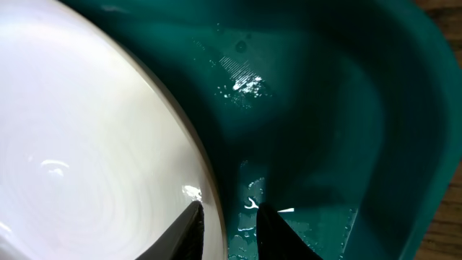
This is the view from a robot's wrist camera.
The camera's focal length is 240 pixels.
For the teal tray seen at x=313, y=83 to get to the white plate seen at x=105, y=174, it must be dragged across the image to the left.
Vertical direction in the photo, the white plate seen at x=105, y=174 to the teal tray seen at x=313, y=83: up.
